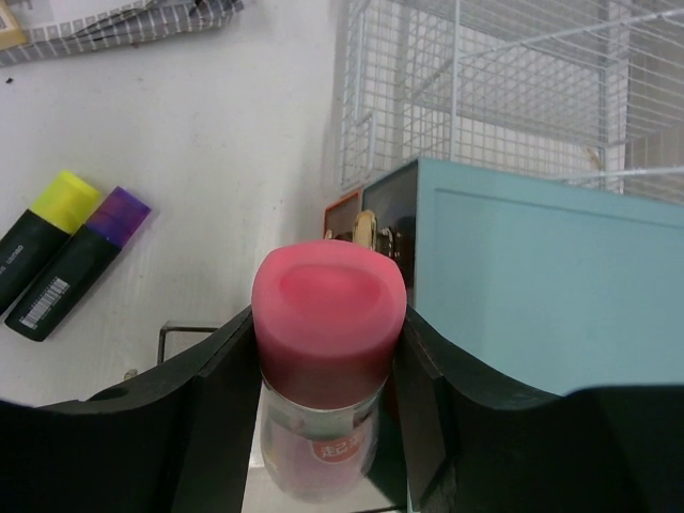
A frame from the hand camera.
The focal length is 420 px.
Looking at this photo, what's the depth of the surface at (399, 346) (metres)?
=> Close to 0.120m.
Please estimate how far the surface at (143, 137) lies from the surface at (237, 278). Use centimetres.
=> Straight line: 11.7cm.
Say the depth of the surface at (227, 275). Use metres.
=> Maybe 0.304m.
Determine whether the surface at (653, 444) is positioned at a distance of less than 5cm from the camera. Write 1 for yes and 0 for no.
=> 1
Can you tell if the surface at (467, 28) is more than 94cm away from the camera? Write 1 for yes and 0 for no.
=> 0
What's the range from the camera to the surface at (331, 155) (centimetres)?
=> Roughly 33.8cm from the viewpoint.
